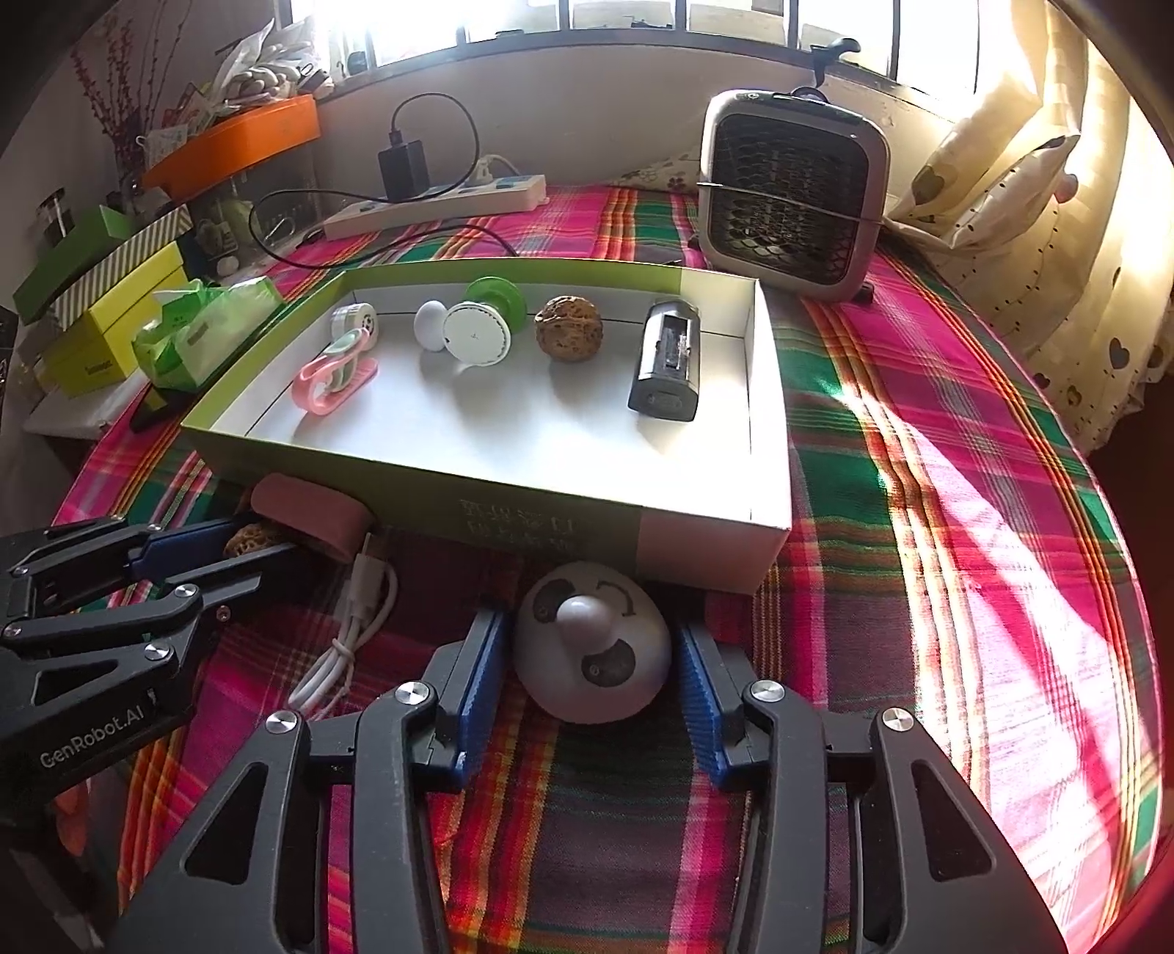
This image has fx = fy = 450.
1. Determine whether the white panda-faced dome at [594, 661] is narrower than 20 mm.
No.
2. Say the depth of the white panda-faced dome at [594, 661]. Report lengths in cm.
Approximately 10.0 cm.
